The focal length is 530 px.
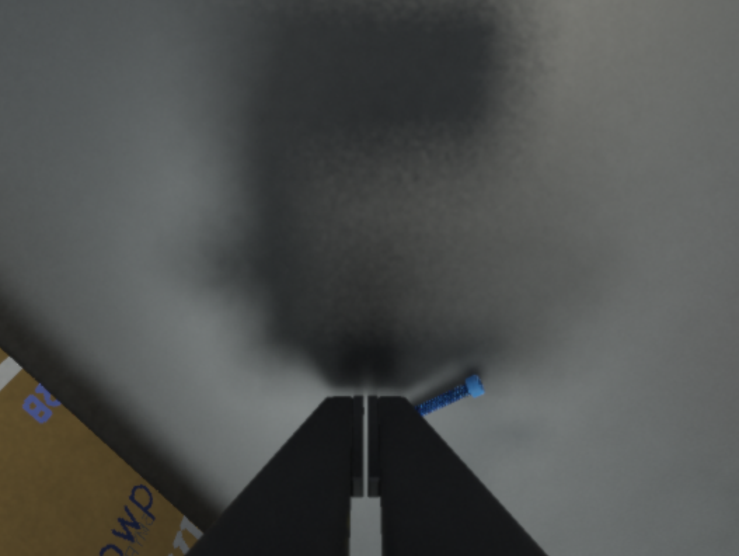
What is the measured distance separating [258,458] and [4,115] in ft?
0.306

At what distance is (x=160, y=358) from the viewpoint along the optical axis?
12.3cm

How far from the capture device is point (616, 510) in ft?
0.466

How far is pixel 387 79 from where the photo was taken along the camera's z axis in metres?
0.094

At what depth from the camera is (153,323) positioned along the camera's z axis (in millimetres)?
118

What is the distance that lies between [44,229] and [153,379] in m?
0.041

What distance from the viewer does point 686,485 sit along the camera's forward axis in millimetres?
137

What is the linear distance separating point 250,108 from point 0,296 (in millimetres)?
71

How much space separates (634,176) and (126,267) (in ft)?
0.339

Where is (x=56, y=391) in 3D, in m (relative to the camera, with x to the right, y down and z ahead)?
(-0.075, 0.027, 0.128)

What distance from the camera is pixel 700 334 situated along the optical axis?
0.117 m

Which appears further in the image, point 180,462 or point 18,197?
point 180,462

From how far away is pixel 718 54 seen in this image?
0.091m

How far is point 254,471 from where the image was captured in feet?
0.454

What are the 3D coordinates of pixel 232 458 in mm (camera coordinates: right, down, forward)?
(-35, 46, 137)

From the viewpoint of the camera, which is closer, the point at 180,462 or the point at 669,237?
the point at 669,237
